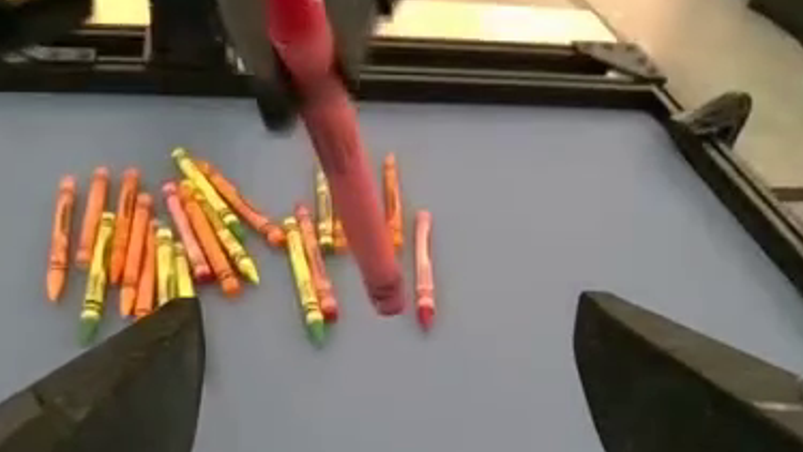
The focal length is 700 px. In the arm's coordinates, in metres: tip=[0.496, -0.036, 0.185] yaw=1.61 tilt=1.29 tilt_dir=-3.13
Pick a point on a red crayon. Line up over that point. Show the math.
Red crayon: at (298, 26)
Going straight down, the gripper lands: below the picture
Gap right in the picture: about -0.018 m
Gap up in the picture: about 0.024 m
Picture right, in the arm's axes = (cos(yaw), sin(yaw)) = (cos(1.61), sin(1.61)) = (-0.039, 0.999)
Picture up, in the arm's axes = (-sin(yaw), cos(yaw)) = (-0.999, -0.039)
Move = gap right * picture right + gap up * picture up = -0.018 * (-0.039, 0.999) + 0.024 * (-0.999, -0.039) = (-0.023, -0.019) m
Target = tip + move = (0.496, -0.036) + (-0.023, -0.019) = (0.473, -0.055) m
Length of the move = sqrt((-0.023)^2 + (-0.019)^2) = 0.030 m
Already lined up (within 0.02 m)? 0.030 >= 0.02, so no
